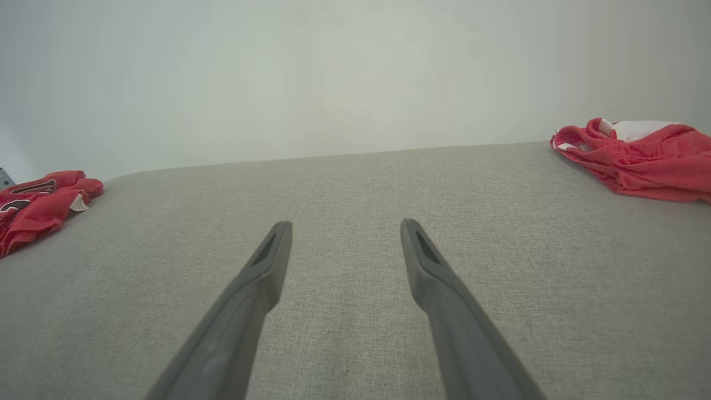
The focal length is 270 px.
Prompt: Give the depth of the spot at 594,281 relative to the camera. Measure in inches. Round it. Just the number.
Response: 7

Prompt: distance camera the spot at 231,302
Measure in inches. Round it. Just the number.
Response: 3

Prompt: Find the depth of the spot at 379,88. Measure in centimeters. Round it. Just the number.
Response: 54

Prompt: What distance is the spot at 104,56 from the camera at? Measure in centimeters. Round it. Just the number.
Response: 61

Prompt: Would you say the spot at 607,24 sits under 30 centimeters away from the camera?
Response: no

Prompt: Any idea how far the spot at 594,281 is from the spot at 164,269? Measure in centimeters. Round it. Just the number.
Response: 35

